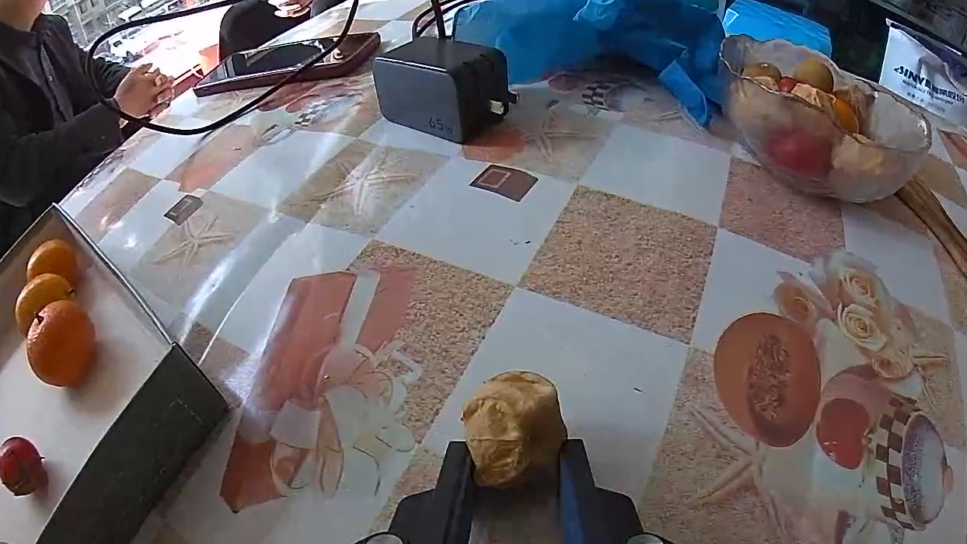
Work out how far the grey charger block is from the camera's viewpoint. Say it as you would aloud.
twenty-one centimetres
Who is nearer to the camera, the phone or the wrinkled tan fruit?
the wrinkled tan fruit
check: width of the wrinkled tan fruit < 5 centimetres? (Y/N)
Y
